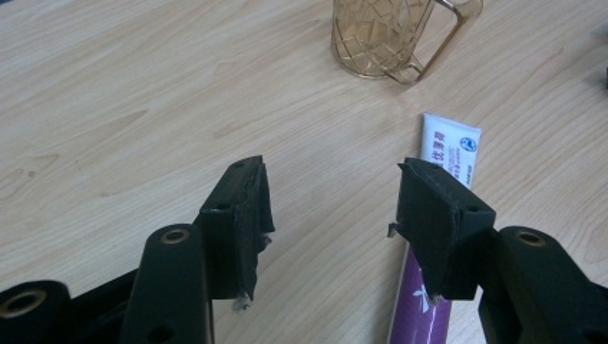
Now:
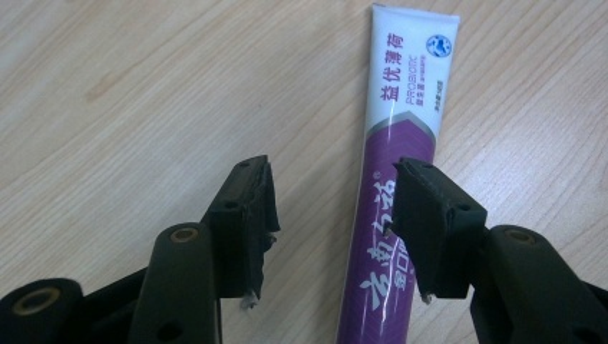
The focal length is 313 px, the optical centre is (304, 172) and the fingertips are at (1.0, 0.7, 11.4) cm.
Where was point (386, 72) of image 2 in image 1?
[434, 153]
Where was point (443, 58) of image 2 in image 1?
[471, 152]
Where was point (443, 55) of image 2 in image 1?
[471, 150]
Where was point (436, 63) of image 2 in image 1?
[467, 154]
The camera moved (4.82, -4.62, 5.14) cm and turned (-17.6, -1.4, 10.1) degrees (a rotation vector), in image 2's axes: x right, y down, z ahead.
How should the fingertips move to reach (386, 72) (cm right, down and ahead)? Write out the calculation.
Same point in image 1: (434, 153)
Lens distortion: small
With the camera's turn undone = (434, 153) rotated by (17.6, 1.4, -10.1) degrees = (439, 25)
Disparity in x = 439 - 386 = 53 px
Pixels from centre = 439 - 304 = 135 px
Depth = (focal length * move right - pixels from centre * move ahead) / disparity = (313 * 4.82 - 135 * 5.14) / 53 = (1508.66 - 693.9) / 53 = 814.76 / 53 = 15.4 cm
Right of the camera = (x - centre x) * depth / focal length = (386 - 304) * 15.4 / 313 = 4.0 cm
Down from the camera = (y - centre y) * depth / focal length = (72 - 172) * 15.4 / 313 = -4.9 cm
From the fingertips = (right, down, depth) - fingertips = (4.0, -4.9, 15.4) - (1.0, 0.7, 11.4) = (3.0, -5.6, 4.0) cm
If I closed now, would that point be between the fingertips? no
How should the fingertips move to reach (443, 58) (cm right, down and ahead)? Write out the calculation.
Same point in image 1: (471, 152)
Lens distortion: small
With the camera's turn undone = (471, 152) rotated by (17.6, 1.4, -10.1) degrees = (480, 16)
Disparity in y = 16 - 58 = -42 px
Pixels from centre = 16 - 172 = -156 px
Depth = (focal length * move down - pixels from centre * move ahead) / disparity = (313 * (-4.62) - (-156) * 5.14) / (-42) = (-1446.06 - (-801.84)) / (-42) = -644.22 / (-42) = 15.3 cm
Right of the camera = (x - centre x) * depth / focal length = (443 - 304) * 15.3 / 313 = 6.8 cm
Down from the camera = (y - centre y) * depth / focal length = (58 - 172) * 15.3 / 313 = -5.6 cm
From the fingertips = (right, down, depth) - fingertips = (6.8, -5.6, 15.3) - (1.0, 0.7, 11.4) = (5.8, -6.3, 3.9) cm
If I closed now, would that point be between the fingertips? no
